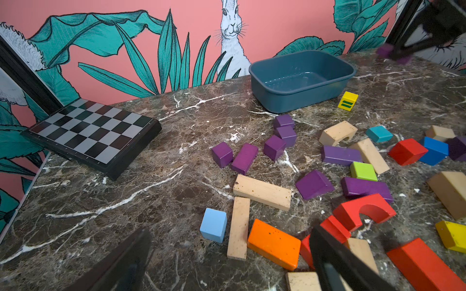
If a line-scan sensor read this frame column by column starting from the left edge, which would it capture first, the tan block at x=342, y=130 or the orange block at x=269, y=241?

the orange block

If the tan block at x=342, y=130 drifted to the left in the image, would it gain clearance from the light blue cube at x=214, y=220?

no

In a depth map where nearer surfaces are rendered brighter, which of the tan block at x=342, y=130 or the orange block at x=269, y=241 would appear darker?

the tan block

